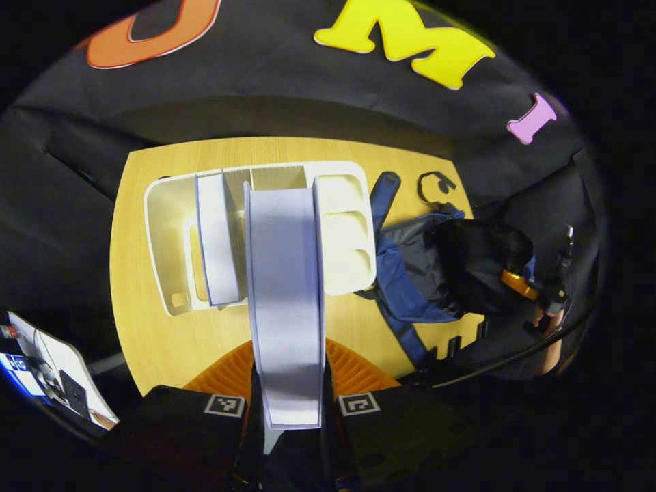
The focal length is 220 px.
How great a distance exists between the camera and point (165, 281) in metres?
0.247

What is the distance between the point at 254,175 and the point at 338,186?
129mm

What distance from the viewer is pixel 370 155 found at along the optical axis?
22.71 inches

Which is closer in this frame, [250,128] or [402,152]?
[250,128]

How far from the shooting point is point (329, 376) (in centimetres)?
9.1

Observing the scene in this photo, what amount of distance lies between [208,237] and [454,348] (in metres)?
0.741

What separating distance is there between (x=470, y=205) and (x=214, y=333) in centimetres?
98.0

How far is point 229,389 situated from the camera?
69 mm

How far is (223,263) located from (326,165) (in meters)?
0.222

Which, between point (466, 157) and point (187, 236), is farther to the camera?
point (466, 157)

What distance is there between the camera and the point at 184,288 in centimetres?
32.2

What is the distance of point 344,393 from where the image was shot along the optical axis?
7.5 centimetres

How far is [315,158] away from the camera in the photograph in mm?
517

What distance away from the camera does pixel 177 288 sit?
0.288 meters

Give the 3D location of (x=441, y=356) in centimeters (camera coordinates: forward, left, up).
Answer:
(53.9, -38.1, -39.0)

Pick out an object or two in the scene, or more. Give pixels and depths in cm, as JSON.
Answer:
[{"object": "pale book", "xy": [286, 301], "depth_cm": 10.3}, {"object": "white bookshelf", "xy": [168, 225], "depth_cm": 28.4}]

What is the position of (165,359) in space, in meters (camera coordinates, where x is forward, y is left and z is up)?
(0.309, 0.344, -0.288)

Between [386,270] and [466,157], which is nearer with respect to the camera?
[386,270]
